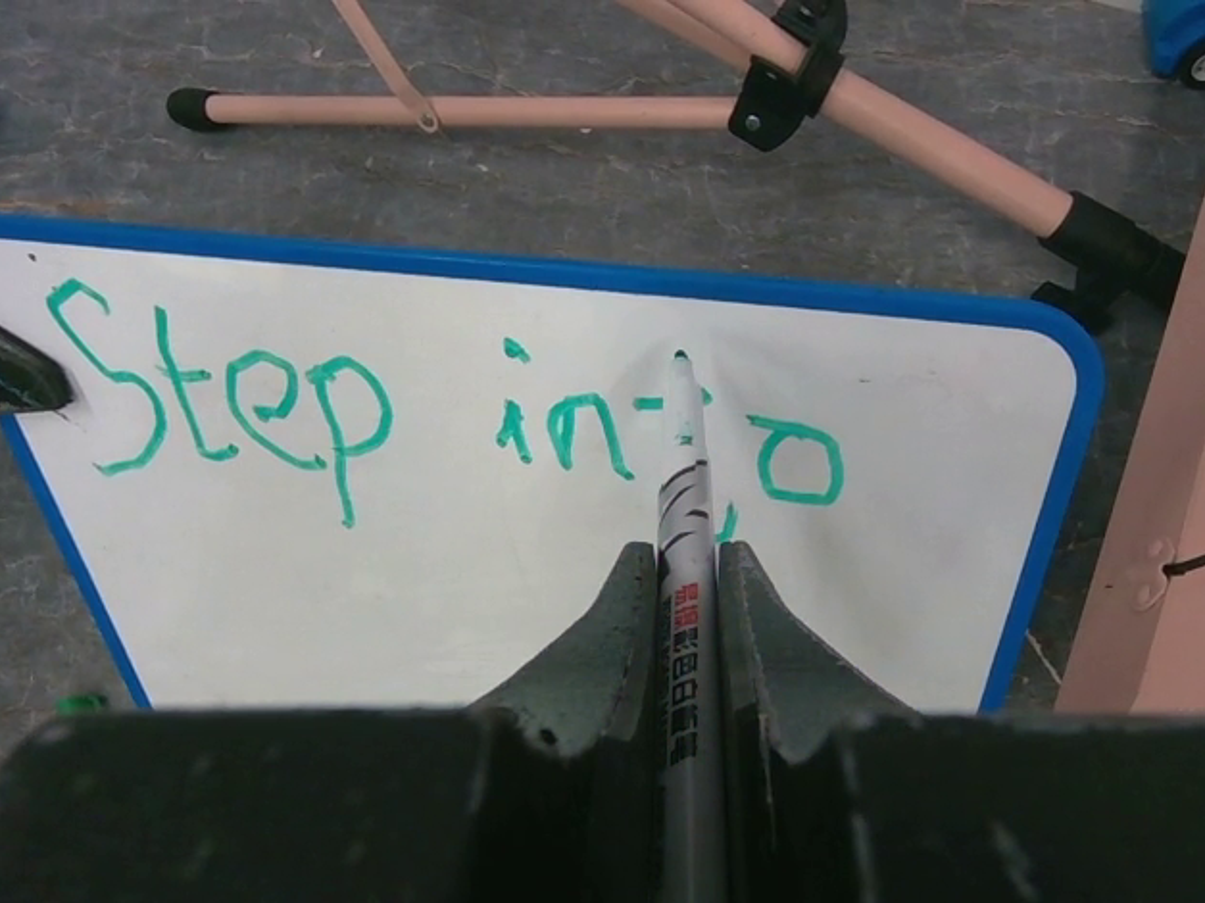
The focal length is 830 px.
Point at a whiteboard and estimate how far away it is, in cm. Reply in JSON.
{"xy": [341, 469], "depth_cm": 23.4}
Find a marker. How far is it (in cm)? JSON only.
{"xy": [685, 546], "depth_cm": 13.4}
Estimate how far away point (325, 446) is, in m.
0.230
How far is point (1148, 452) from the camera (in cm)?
25.7
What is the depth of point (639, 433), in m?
0.215
